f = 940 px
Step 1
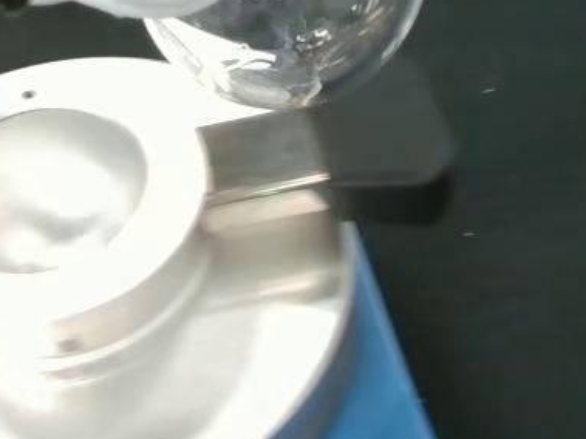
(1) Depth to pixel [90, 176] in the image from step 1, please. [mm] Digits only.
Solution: 226
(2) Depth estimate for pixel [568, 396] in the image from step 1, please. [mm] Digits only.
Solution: 322
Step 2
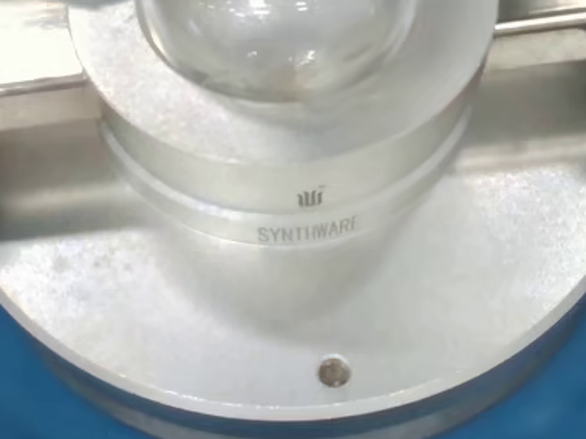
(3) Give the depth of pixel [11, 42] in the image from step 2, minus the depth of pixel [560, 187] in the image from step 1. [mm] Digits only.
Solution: -198
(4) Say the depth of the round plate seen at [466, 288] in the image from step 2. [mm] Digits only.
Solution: 175
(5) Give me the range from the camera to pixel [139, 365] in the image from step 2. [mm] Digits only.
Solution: 165
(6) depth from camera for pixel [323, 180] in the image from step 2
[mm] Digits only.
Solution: 164
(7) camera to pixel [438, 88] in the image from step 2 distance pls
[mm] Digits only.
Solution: 165
